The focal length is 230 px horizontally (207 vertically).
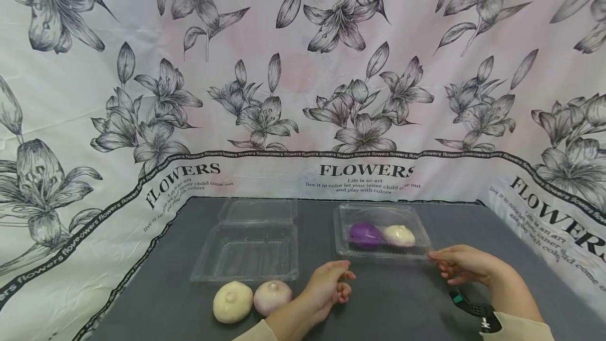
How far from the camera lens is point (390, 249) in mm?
593

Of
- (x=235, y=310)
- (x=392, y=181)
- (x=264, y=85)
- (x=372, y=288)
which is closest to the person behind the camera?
(x=235, y=310)

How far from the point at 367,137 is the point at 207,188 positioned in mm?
558

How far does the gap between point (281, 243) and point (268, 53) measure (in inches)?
21.26

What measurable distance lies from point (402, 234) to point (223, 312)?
0.451 m

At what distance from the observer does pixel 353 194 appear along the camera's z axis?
30.99 inches

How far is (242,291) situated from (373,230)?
372 millimetres

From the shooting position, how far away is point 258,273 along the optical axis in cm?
55.1

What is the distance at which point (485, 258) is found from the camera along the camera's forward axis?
44.5 cm

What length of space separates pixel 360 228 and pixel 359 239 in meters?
0.036

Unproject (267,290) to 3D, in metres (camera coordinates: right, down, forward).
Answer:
(-0.062, 0.266, 0.462)

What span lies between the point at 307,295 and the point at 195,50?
625 millimetres

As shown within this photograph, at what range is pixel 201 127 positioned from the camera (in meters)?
0.654

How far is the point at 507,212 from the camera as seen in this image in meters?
0.691

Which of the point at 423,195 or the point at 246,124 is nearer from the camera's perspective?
the point at 246,124

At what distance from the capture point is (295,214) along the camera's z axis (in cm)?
68.5

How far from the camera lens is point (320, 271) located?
17.91 inches

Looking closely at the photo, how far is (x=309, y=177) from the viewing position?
751 millimetres

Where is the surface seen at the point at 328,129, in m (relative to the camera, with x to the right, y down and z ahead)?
(0.088, -0.132, 0.660)

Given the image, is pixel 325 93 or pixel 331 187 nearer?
pixel 325 93

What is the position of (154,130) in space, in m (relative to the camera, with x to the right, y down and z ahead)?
(-0.376, -0.118, 0.600)

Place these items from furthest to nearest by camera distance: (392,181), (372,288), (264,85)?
1. (392,181)
2. (264,85)
3. (372,288)

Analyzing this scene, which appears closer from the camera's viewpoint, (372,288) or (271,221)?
(372,288)
